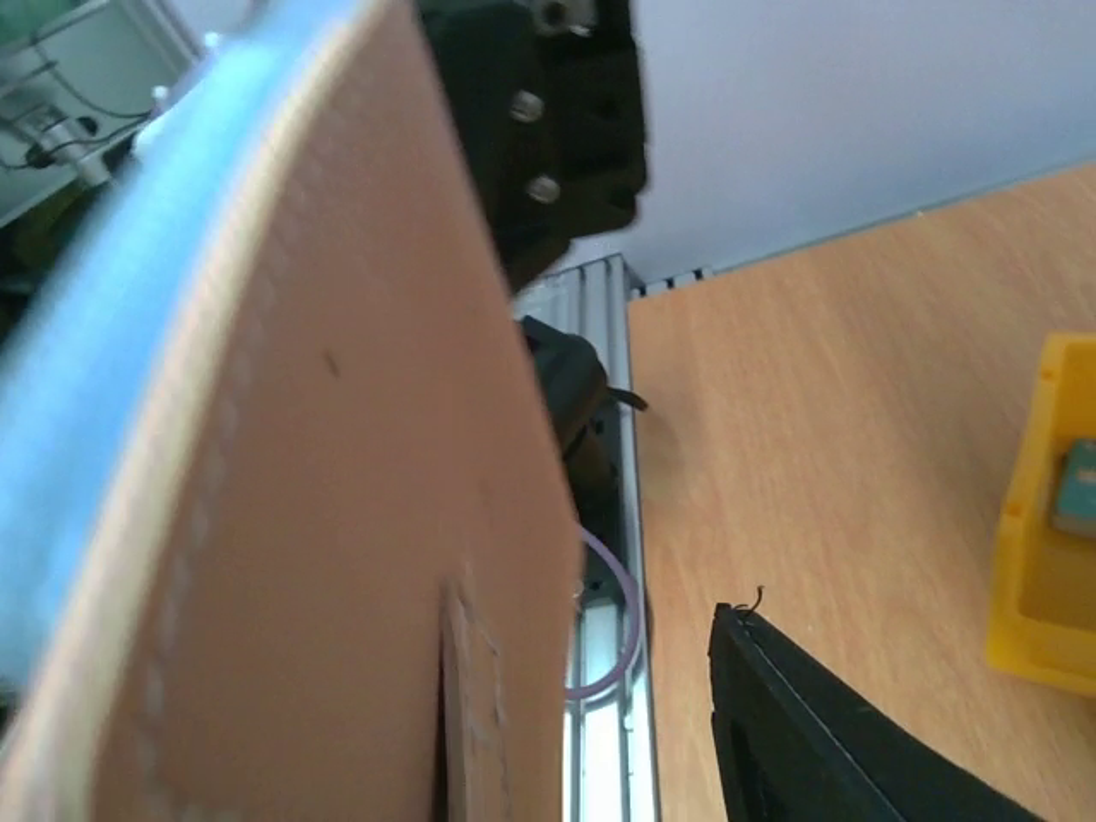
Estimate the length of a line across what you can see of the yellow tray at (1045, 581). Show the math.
Physical size ≈ 16.5 cm
Edge pixels: (1041, 357), (1041, 682)
Size in the image = 682 - 357 = 325 px
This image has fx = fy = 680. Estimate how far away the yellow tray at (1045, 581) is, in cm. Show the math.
Distance from the camera = focal length · physical size / size in the image = 680 · 16.5 / 325 = 34.5 cm
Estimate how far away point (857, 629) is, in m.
0.38
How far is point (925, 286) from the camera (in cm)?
53.2
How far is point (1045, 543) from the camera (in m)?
0.37
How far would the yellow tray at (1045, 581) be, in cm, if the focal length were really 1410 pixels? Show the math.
Distance from the camera = focal length · physical size / size in the image = 1410 · 16.5 / 325 = 71.6 cm
